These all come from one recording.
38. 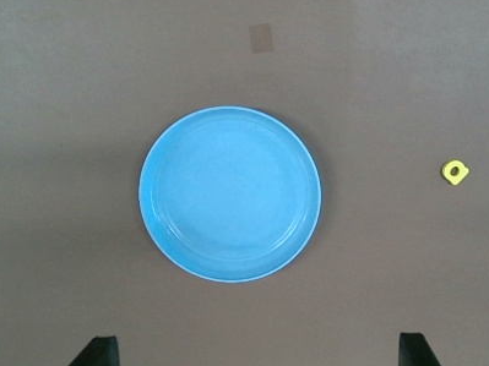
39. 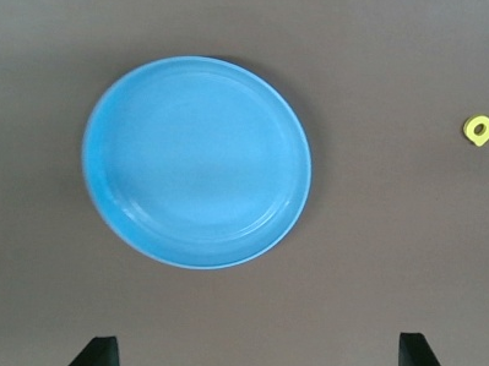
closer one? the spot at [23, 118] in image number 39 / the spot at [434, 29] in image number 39 the spot at [434, 29] in image number 39
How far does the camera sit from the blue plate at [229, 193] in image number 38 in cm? about 54.0 cm
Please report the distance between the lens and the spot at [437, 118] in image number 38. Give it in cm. about 50.9 cm
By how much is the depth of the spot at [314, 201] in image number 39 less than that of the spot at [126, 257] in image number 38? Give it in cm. 12.2 cm
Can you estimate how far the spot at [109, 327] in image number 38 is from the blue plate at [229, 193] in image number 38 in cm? about 22.1 cm
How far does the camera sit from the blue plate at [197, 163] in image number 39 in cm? about 43.8 cm
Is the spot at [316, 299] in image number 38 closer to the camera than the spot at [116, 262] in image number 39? nope
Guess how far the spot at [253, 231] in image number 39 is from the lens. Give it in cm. about 45.3 cm
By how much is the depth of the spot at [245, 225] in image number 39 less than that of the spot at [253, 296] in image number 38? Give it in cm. 11.5 cm
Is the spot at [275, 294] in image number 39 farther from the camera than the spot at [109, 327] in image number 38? nope
